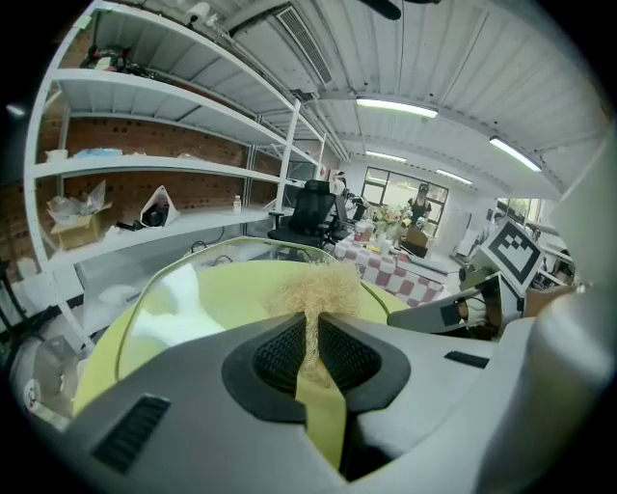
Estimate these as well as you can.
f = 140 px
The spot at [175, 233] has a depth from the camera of 29.5 inches.
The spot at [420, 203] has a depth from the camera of 82.9 inches.
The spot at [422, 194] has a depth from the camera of 78.7 inches.
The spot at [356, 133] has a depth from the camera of 142.4 inches.
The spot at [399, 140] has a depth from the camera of 125.3 inches.
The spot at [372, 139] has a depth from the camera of 140.3 inches.
